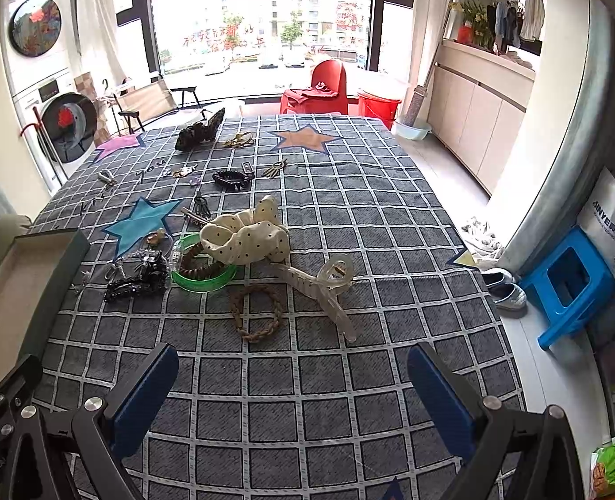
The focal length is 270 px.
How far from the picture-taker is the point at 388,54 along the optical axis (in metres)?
1.698

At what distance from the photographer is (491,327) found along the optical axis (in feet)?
0.769

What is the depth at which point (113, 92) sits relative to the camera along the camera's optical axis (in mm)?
1277

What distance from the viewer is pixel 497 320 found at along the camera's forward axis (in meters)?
0.239

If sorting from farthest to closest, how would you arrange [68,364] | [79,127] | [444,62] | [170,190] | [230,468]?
[444,62], [79,127], [170,190], [68,364], [230,468]

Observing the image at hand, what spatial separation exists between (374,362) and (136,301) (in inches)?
9.80

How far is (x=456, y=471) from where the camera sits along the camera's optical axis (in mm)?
145

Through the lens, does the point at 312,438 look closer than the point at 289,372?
Yes

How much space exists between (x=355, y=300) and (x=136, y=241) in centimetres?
28.3

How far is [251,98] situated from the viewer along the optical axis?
1919 millimetres

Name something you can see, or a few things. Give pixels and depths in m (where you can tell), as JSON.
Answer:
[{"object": "red bucket", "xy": [379, 103], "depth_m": 1.680}, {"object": "blue stool", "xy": [565, 284]}, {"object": "red chair", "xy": [328, 85], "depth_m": 1.638}, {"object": "long white cabinet", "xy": [476, 98], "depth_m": 1.273}]

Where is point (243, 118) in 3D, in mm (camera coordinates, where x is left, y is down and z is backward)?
(152, -325, -603)

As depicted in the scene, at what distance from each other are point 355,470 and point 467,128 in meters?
1.903

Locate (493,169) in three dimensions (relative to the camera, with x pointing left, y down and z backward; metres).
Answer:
(-1.089, -0.483, -1.269)

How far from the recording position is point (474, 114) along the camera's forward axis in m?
1.339

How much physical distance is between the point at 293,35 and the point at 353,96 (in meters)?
0.698

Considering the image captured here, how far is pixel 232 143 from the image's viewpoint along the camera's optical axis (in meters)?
0.490

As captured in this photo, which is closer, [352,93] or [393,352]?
[393,352]
